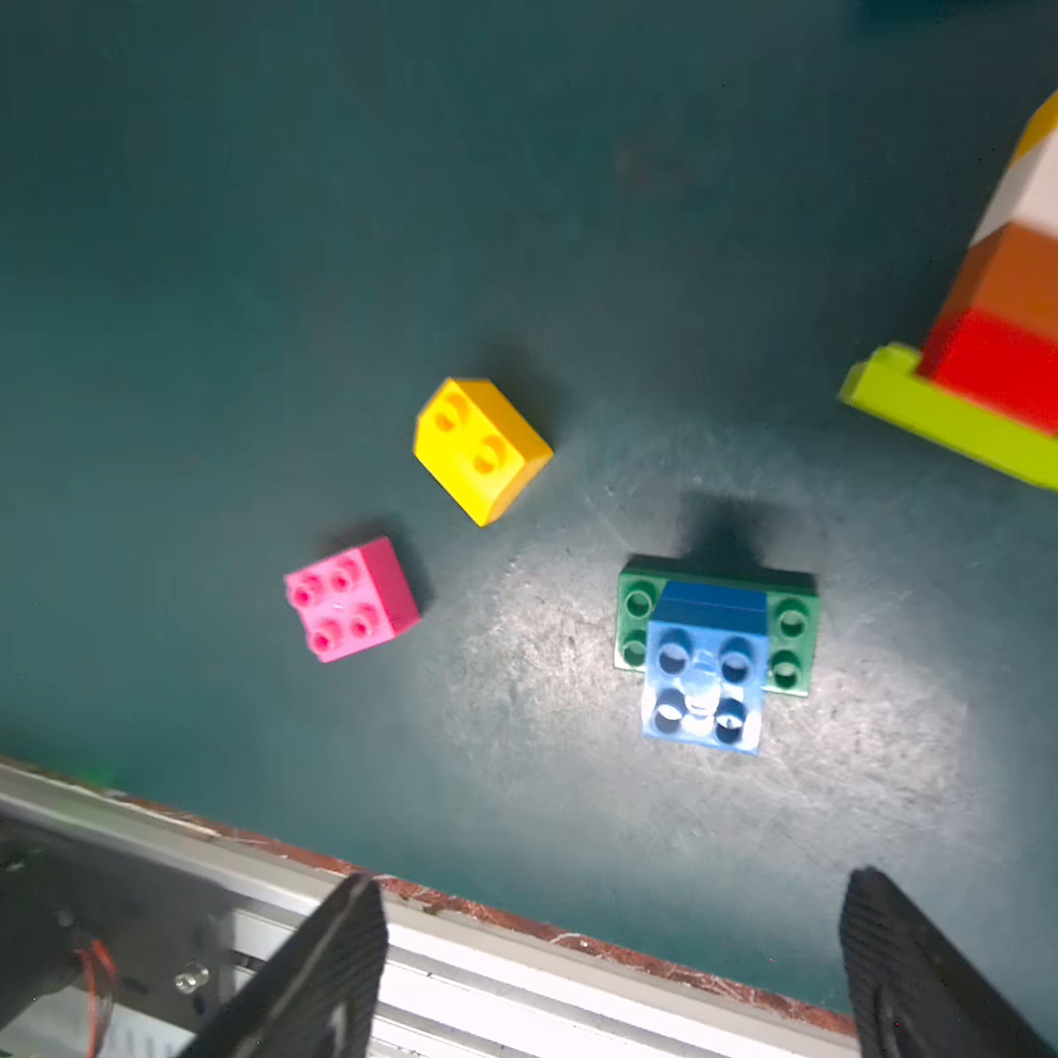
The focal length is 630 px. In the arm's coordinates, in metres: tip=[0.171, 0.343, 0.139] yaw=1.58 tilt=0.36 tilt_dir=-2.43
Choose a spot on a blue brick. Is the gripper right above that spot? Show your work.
Blue brick: at (707, 641)
Where the gripper would land: (668, 696)
Gap right in the picture ~ 0.010 m
Gap up in the picture ~ 0.016 m
Picture right, in the arm's axes = (cos(yaw), sin(yaw)) = (cos(1.58), sin(1.58)) = (-0.009, 1.000)
Picture up, in the arm's axes = (-sin(yaw), cos(yaw)) = (-1.000, -0.009)
Move = gap right * picture right + gap up * picture up = 0.010 * (-0.009, 1.000) + 0.016 * (-1.000, -0.009) = (-0.016, 0.010) m
Target = tip + move = (0.171, 0.343) + (-0.016, 0.010) = (0.155, 0.353) m
Distance to move = sqrt((-0.016)**2 + 0.010**2) = 0.019 m
Lined up (within 0.02 m)? 0.019 < 0.02, so yes
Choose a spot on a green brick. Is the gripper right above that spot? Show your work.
Green brick: at (794, 605)
Where the gripper would land: (668, 696)
Gap right in the picture ~ 0.034 m
Gap up in the picture ~ 0.018 m
Picture right, in the arm's axes = (cos(yaw), sin(yaw)) = (cos(1.58), sin(1.58)) = (-0.009, 1.000)
Picture up, in the arm's axes = (-sin(yaw), cos(yaw)) = (-1.000, -0.009)
Move = gap right * picture right + gap up * picture up = 0.034 * (-0.009, 1.000) + 0.018 * (-1.000, -0.009) = (-0.018, 0.034) m
Target = tip + move = (0.171, 0.343) + (-0.018, 0.034) = (0.153, 0.377) m
Distance to move = sqrt((-0.018)**2 + 0.034**2) = 0.038 m
Lined up (within 0.02 m)? 0.038 >= 0.02, so no
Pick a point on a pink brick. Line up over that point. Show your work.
Pink brick: at (349, 594)
Where the gripper would land: (668, 696)
Gap right in the picture ~ -0.115 m
Gap up in the picture ~ 0.014 m
Picture right, in the arm's axes = (cos(yaw), sin(yaw)) = (cos(1.58), sin(1.58)) = (-0.009, 1.000)
Picture up, in the arm's axes = (-sin(yaw), cos(yaw)) = (-1.000, -0.009)
Move = gap right * picture right + gap up * picture up = -0.115 * (-0.009, 1.000) + 0.014 * (-1.000, -0.009) = (-0.013, -0.115) m
Target = tip + move = (0.171, 0.343) + (-0.013, -0.115) = (0.158, 0.228) m
Distance to move = sqrt((-0.013)**2 + (-0.115)**2) = 0.116 m
Lined up to begin with (within 0.02 m)? 0.116 >= 0.02, so no
